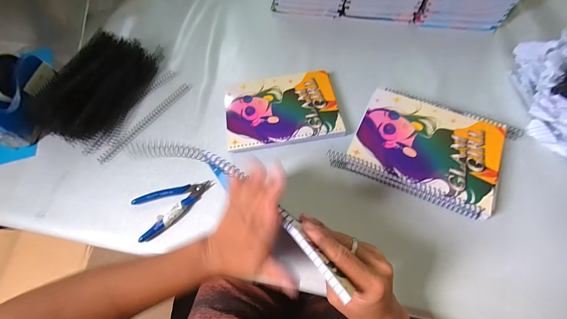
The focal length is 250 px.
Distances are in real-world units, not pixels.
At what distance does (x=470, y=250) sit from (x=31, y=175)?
0.694 meters

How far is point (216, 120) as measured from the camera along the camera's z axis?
459mm

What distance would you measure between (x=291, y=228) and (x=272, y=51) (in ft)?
1.452

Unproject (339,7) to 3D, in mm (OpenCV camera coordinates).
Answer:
(126, -342, 573)

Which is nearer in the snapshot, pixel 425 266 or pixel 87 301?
pixel 87 301

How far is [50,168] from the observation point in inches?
17.37

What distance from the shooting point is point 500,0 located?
48.7 centimetres

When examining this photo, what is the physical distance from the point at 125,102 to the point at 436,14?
2.119 ft

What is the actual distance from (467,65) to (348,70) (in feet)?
0.731

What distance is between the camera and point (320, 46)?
54.4 cm

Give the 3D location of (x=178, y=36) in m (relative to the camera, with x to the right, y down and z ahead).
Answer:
(-0.241, -0.282, 0.585)

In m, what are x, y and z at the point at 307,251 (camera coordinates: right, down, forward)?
(0.021, 0.079, 0.217)

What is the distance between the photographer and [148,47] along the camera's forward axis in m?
0.529

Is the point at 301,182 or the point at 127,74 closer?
the point at 301,182

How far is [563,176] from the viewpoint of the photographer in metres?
0.378

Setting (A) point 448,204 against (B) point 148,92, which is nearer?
(A) point 448,204

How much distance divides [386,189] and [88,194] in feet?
1.537

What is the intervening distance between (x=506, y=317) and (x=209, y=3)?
821 millimetres

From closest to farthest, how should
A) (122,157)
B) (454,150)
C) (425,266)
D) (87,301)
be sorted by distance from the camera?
(87,301), (425,266), (454,150), (122,157)

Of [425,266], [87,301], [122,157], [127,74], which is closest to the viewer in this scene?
[87,301]

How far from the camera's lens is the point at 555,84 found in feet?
1.311

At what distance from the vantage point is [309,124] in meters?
0.432

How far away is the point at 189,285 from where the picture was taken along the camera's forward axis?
0.268m
